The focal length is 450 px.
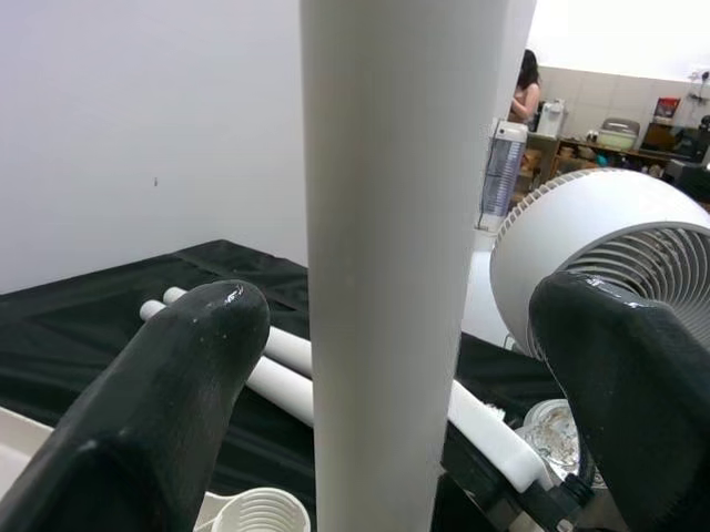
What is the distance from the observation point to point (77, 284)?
48.9 cm

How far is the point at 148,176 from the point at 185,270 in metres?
0.127

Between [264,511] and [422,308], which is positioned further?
[264,511]

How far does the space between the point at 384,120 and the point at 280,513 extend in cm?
25.9

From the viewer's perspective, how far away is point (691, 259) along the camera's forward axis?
0.478m

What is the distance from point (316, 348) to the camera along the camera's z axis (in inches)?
3.73

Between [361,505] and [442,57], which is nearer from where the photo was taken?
[442,57]

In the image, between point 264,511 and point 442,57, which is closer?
point 442,57

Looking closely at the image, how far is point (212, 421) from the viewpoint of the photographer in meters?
0.072

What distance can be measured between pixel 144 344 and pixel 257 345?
2.9 centimetres

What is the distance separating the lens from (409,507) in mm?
103

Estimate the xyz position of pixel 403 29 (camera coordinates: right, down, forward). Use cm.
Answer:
(0.6, -3.2, 6.1)

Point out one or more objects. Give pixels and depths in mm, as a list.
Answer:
- white fan (622, 245): 483 mm

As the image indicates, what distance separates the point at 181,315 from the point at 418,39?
0.185ft

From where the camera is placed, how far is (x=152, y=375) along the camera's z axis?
2.42 inches

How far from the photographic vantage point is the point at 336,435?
0.325 ft

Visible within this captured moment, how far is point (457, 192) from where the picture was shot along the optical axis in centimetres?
7.5

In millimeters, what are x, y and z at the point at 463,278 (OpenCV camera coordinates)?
(19, 3, 84)
